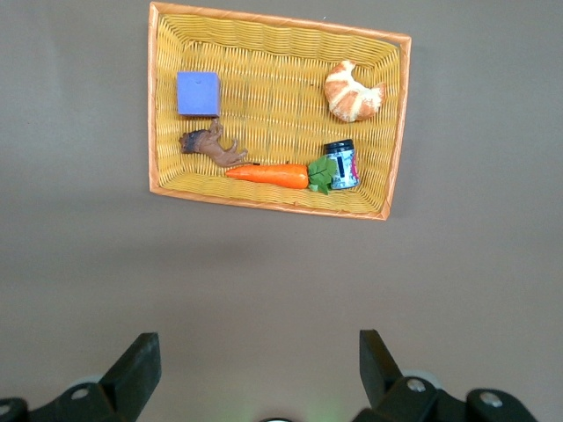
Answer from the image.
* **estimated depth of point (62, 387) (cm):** 66.0
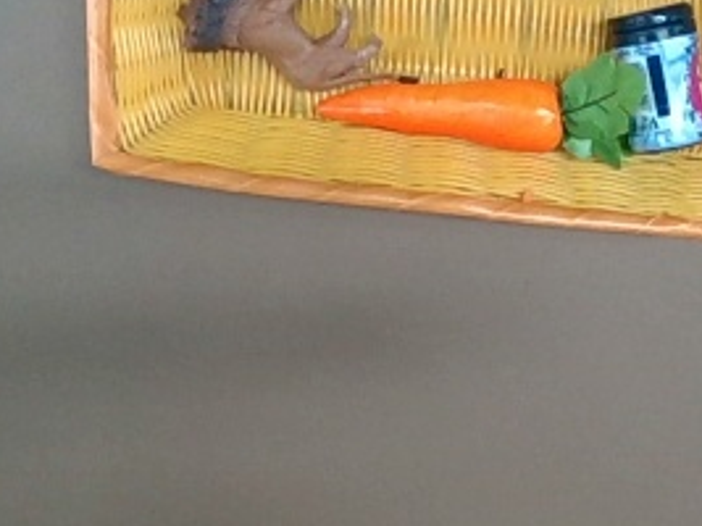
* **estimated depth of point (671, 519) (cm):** 63.4
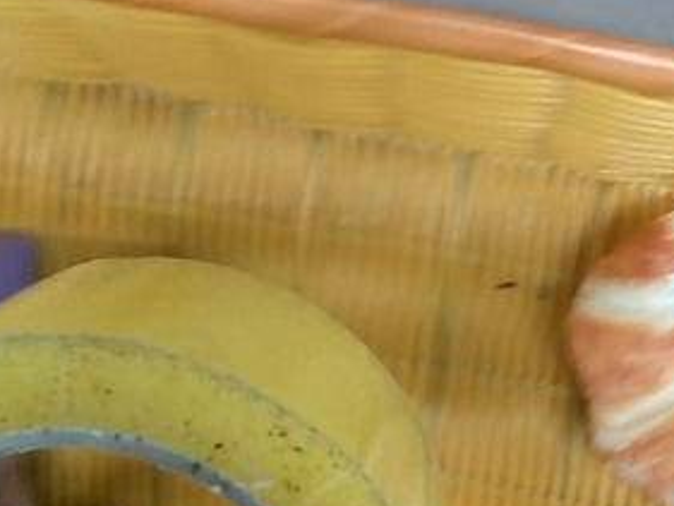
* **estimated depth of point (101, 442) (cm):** 12.7
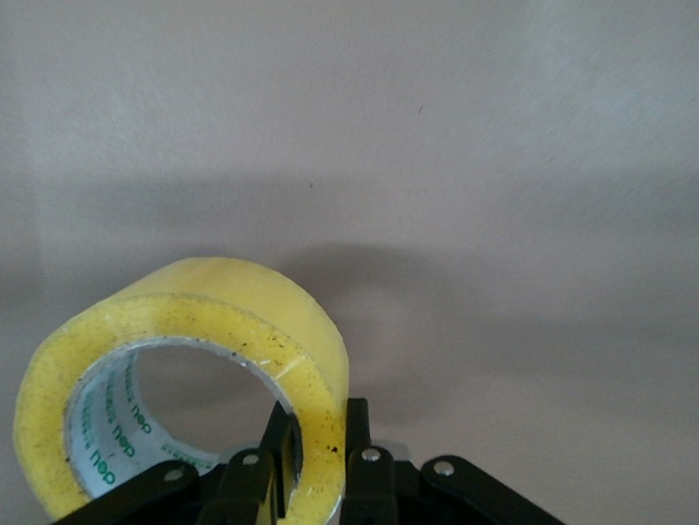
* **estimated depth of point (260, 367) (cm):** 12.5
